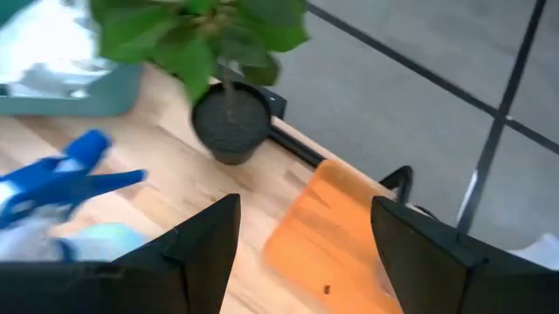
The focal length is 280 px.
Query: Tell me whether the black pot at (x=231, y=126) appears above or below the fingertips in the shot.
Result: In the shot, the black pot at (x=231, y=126) is above the fingertips.
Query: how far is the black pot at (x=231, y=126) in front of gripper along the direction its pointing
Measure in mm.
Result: Still 319 mm.
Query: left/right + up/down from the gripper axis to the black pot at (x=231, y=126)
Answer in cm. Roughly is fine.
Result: Go 8 cm left and 5 cm down.
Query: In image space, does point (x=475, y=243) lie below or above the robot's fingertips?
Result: Point (x=475, y=243) appears below the robot's fingertips in the photo.
